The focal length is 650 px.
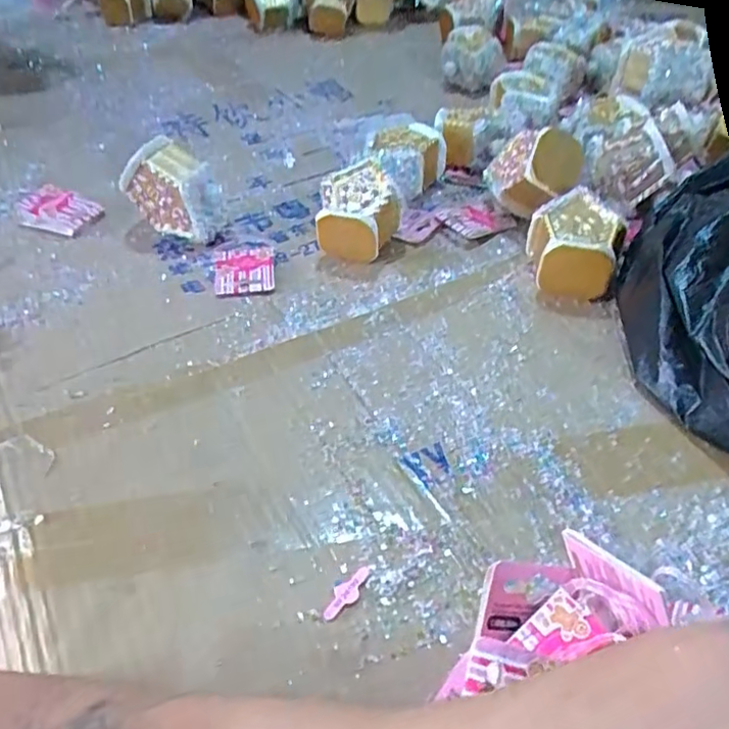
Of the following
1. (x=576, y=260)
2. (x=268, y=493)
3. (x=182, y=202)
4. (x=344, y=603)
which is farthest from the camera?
(x=182, y=202)

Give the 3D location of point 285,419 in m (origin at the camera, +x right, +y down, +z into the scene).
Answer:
(-0.048, 0.033, 0.395)

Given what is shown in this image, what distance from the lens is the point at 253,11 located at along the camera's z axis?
1.00m

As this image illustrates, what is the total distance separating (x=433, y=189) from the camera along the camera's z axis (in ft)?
1.98

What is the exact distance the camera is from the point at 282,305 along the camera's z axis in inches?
19.14

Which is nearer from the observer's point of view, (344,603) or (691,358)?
(344,603)

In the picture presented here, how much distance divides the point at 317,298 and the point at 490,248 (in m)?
0.16

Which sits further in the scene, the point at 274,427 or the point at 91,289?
the point at 91,289

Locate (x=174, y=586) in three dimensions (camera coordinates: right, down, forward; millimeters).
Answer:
(-93, 109, 317)

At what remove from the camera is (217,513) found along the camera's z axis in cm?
34.9

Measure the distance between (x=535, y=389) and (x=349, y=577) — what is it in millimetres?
177

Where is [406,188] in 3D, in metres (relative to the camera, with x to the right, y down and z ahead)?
(0.039, -0.160, 0.589)

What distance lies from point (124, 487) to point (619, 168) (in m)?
0.45

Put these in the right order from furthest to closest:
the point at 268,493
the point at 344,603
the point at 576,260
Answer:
the point at 576,260 → the point at 268,493 → the point at 344,603

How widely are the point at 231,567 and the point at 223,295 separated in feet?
0.77

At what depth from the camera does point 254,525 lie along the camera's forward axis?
0.34 meters

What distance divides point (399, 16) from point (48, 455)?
87.8 centimetres

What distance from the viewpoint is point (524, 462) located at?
37.4 centimetres

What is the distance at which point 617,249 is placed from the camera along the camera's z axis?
0.48 metres

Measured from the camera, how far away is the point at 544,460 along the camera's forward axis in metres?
0.37

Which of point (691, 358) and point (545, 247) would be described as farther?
point (545, 247)

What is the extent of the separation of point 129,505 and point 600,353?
12.28 inches

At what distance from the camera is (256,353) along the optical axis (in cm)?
44.3
